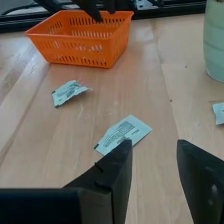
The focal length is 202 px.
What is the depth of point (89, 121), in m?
0.243
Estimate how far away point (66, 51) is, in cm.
32.0
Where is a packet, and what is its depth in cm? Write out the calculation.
Position in the image: (122, 133)
Edge pixels: (98, 152), (143, 122)
Span in the image = √((143 − 98)² + (152 − 122)²) = 54 px
Real span ≈ 6.0 cm
Distance = focal length × real span ÷ span in the image = 202 × 6.0 ÷ 54 = 22.4 cm
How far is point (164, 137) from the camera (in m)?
0.214
